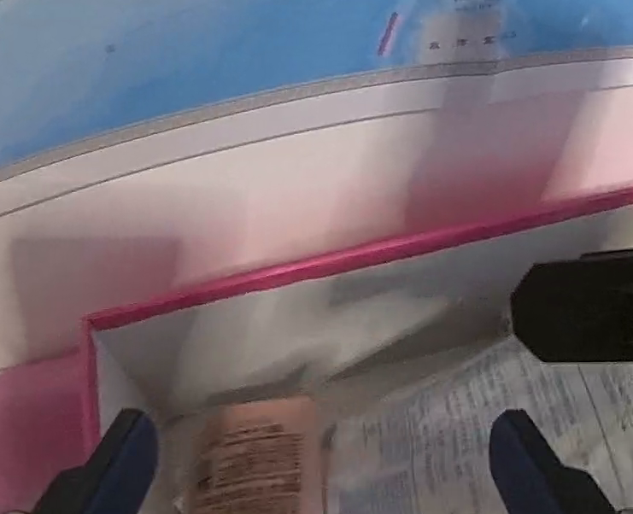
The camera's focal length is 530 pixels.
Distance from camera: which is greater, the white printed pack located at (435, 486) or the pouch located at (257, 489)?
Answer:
the pouch
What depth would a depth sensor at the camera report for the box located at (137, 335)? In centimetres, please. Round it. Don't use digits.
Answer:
eighteen centimetres
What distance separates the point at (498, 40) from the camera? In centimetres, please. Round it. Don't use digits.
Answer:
seventeen centimetres
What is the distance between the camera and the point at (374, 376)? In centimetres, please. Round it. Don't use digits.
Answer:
twenty-four centimetres
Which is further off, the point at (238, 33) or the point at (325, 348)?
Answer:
the point at (325, 348)
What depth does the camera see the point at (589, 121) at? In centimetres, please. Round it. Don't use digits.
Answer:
twenty centimetres
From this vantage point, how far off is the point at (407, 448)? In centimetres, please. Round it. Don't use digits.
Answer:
sixteen centimetres
